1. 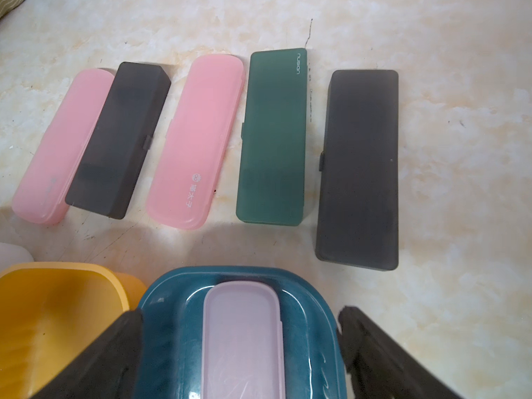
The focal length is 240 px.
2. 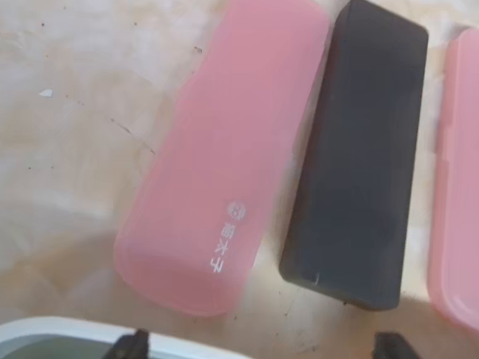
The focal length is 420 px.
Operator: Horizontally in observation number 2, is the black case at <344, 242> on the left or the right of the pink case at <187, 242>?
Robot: right
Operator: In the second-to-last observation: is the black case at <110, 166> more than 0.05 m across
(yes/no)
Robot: yes
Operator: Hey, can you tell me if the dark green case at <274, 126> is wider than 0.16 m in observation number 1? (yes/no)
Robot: no
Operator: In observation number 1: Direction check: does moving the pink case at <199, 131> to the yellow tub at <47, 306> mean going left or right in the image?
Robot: left
